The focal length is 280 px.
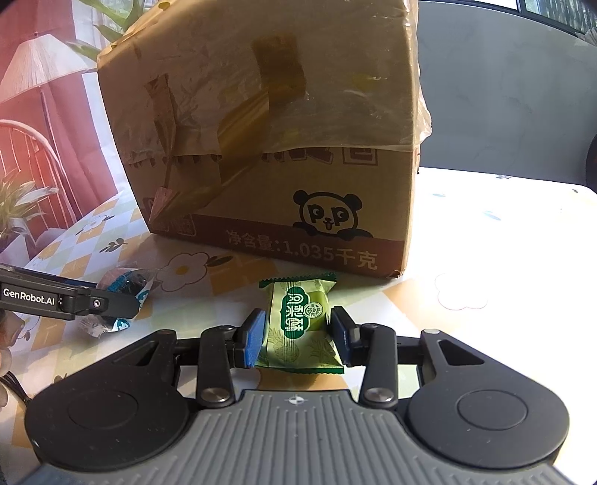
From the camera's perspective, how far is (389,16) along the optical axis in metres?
0.093

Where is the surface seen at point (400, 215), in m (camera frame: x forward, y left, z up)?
(0.159, -0.062, 0.019)

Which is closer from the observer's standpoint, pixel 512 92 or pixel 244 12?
pixel 244 12

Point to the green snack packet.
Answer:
(300, 321)

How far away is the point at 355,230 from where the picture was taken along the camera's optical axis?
0.178 meters

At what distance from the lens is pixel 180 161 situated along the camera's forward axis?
0.207 meters

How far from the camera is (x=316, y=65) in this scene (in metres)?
0.124

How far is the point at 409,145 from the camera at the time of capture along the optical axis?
0.132m

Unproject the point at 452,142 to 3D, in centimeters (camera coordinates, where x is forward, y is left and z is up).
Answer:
(118.1, -78.6, 53.0)

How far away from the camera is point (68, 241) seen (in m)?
0.358

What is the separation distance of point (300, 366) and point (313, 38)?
0.160 metres

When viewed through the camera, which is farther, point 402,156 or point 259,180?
point 259,180

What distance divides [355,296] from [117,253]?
0.284m

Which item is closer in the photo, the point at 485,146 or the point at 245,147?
the point at 245,147

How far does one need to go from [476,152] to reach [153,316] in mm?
1519

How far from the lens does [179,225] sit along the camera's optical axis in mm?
267

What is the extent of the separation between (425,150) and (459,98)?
1.104ft

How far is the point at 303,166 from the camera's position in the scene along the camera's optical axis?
16.6cm
